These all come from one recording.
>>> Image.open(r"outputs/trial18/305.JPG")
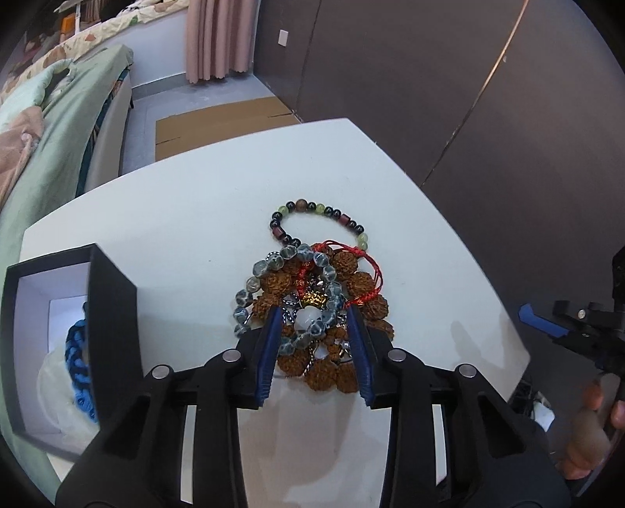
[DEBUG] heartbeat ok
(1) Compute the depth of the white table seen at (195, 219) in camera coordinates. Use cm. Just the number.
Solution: 17.3
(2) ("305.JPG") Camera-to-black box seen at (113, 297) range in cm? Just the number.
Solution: 9.9
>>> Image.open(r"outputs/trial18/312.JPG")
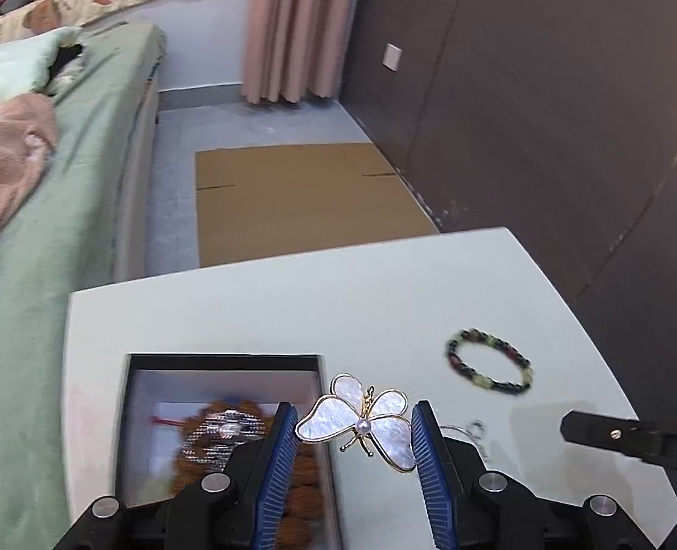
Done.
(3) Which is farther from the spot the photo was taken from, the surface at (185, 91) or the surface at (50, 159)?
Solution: surface at (185, 91)
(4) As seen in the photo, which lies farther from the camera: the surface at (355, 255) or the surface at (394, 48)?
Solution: surface at (394, 48)
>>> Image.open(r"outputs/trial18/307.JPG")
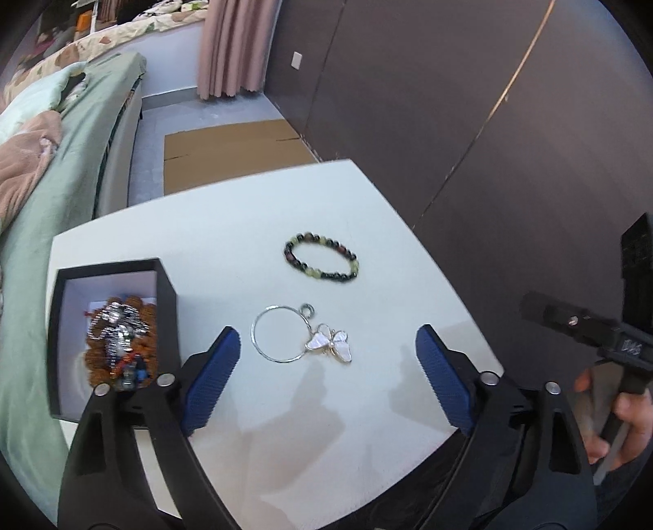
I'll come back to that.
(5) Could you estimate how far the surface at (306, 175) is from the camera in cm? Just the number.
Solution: 32.2
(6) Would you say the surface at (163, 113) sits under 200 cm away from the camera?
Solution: Yes
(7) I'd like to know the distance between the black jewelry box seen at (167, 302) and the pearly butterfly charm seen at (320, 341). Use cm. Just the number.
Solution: 12.8
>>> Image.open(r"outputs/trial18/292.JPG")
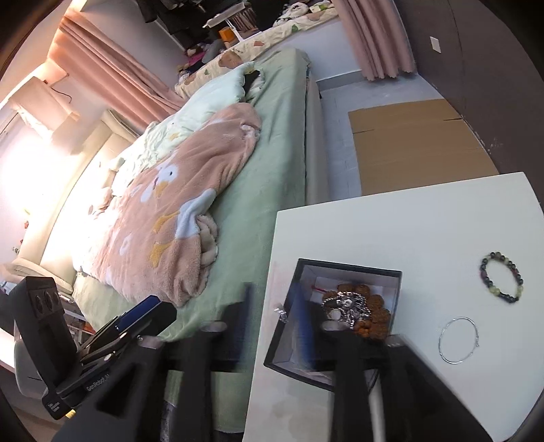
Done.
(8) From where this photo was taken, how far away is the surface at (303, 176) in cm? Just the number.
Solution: 50.9
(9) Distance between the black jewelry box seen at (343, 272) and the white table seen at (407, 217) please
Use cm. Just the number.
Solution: 12.1
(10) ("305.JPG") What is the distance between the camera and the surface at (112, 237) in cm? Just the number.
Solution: 14.9
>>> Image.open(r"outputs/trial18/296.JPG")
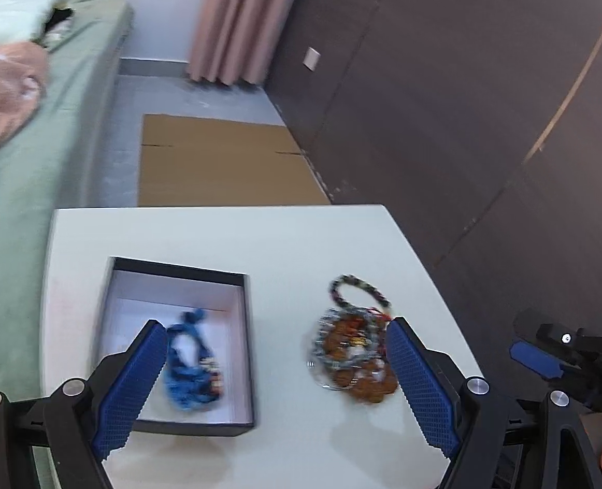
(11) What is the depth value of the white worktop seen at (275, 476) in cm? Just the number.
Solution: 19.8
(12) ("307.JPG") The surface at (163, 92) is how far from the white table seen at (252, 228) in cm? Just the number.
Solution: 164.2
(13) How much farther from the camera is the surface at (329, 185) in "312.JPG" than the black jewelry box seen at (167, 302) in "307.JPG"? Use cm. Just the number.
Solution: 104.0
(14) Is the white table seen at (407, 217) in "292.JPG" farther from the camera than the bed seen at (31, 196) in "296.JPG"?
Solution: No
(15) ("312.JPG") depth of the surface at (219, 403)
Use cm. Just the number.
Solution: 19.7
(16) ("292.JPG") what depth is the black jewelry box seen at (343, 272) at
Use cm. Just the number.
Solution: 19.8
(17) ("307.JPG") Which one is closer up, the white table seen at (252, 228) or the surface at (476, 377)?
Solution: surface at (476, 377)
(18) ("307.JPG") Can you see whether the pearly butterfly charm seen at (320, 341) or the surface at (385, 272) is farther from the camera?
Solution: surface at (385, 272)
